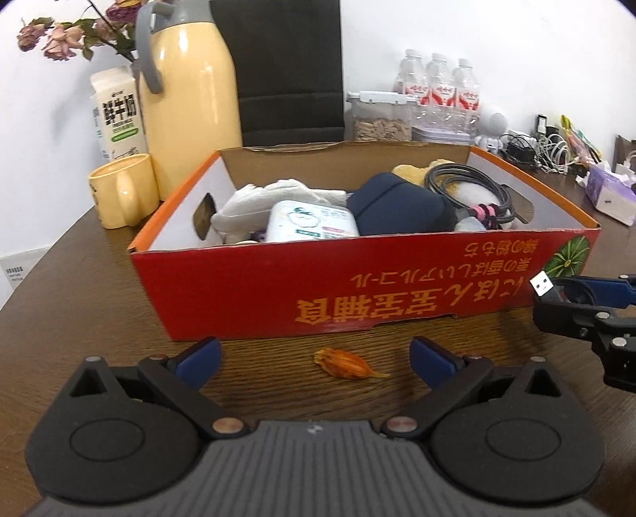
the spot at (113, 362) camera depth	0.160 m
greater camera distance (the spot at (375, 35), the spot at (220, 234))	the spot at (375, 35)
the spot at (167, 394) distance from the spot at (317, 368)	0.104 m
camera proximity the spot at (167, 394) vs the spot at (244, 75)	the spot at (167, 394)
